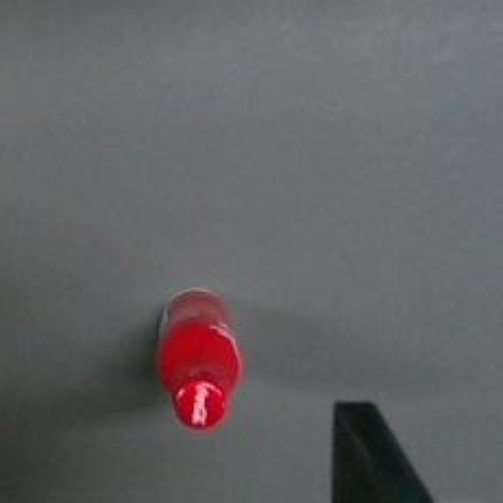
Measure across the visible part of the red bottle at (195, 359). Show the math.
True span ~ 4.8 cm
Endpoints: (157, 359), (238, 359)
Span in the image = 238 - 157 = 81 px
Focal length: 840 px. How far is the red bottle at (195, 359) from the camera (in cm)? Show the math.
Distance from the camera = focal length * true span / span in the image = 840 * 4.8 / 81 = 49.8 cm
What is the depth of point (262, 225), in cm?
62.6
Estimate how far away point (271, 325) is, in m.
0.626
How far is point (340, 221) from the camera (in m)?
0.623
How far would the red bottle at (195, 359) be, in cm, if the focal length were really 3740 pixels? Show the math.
Distance from the camera = focal length * true span / span in the image = 3740 * 4.8 / 81 = 221.6 cm
